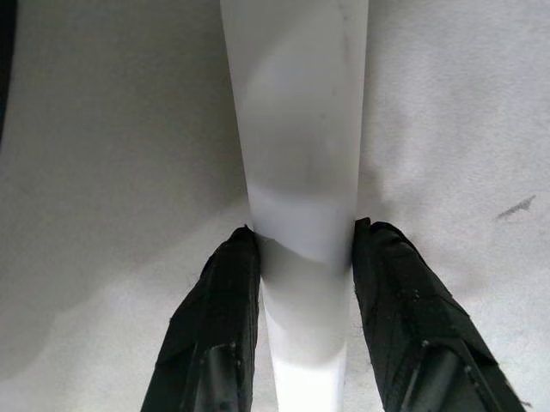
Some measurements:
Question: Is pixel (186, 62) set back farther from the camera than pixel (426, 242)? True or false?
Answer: False

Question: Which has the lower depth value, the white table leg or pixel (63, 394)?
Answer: Comparing the white table leg with pixel (63, 394), the nearer to the camera is the white table leg.

